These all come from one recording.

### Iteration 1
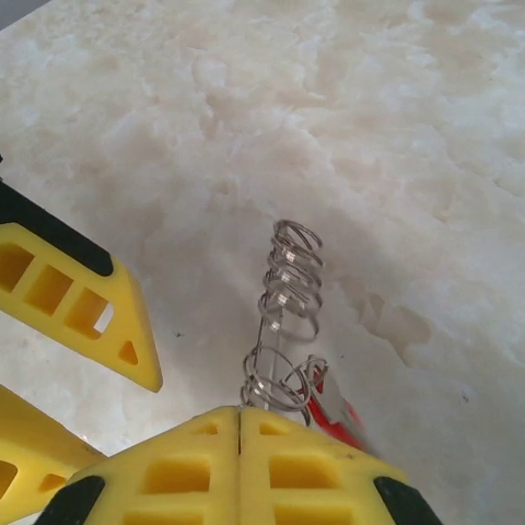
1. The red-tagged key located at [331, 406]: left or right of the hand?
Right, that's it.

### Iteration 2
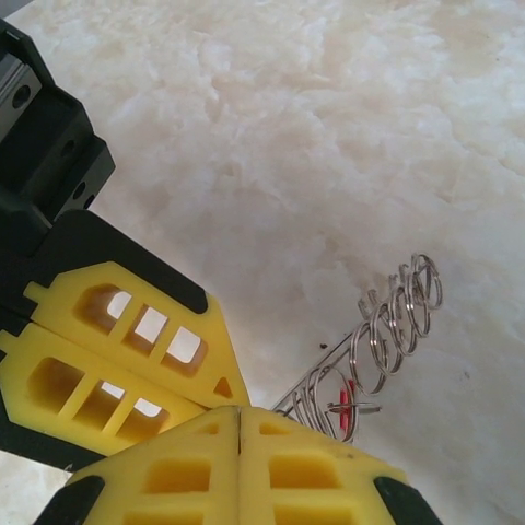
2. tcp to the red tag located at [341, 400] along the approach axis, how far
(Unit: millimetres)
The red tag located at [341, 400] is 105 mm ahead.
